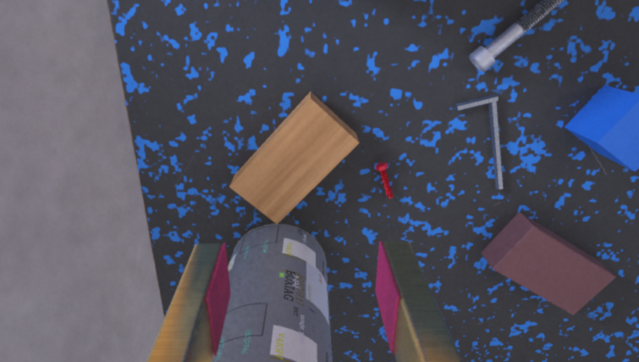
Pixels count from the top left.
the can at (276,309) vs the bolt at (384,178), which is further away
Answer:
bolt
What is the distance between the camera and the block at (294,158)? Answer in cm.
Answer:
23.0
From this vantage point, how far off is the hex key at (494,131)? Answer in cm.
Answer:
24.1
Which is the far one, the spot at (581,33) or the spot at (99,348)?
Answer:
spot at (99,348)
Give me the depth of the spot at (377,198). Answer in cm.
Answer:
26.2
